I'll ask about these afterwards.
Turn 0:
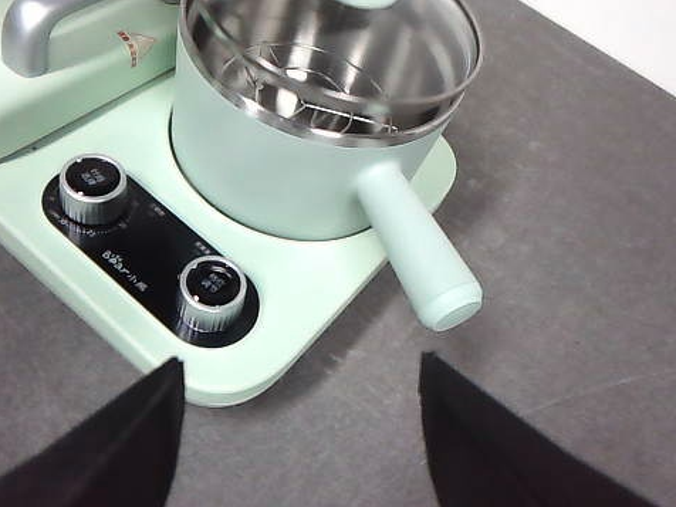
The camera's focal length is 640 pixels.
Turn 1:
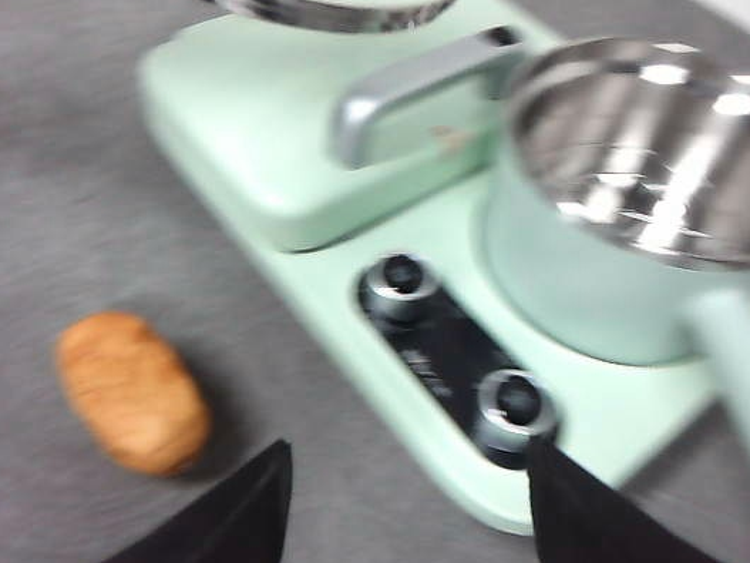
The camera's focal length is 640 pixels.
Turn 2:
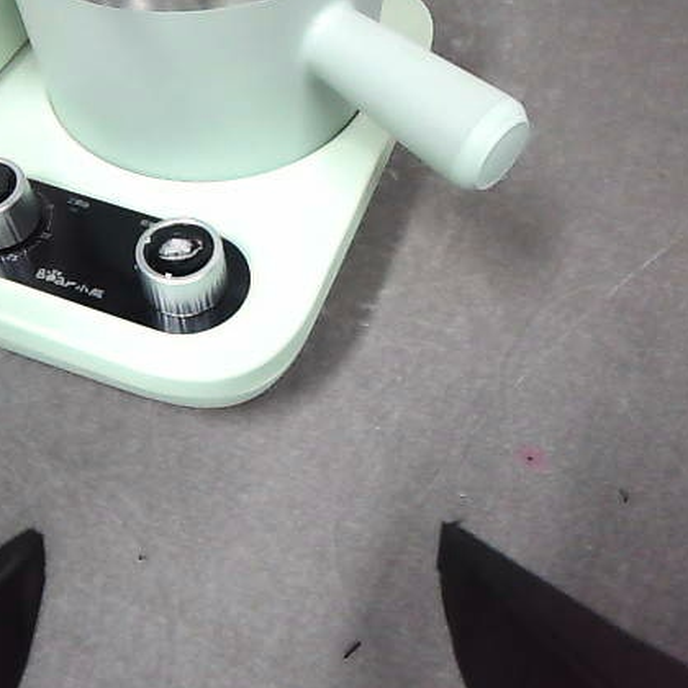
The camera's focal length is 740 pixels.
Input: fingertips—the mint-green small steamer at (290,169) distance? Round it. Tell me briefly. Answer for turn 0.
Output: About 0.20 m from the mint-green small steamer at (290,169).
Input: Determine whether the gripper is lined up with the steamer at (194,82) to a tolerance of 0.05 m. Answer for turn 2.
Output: no
